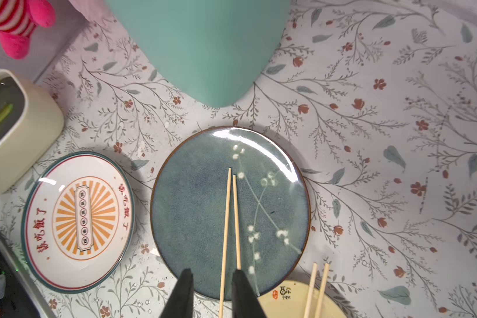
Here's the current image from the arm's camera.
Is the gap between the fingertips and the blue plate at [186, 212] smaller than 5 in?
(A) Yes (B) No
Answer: B
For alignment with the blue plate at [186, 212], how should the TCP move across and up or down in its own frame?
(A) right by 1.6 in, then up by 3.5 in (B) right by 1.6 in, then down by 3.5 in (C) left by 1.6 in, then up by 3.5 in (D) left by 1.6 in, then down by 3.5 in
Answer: D
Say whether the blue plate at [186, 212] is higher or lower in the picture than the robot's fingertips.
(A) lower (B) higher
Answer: B
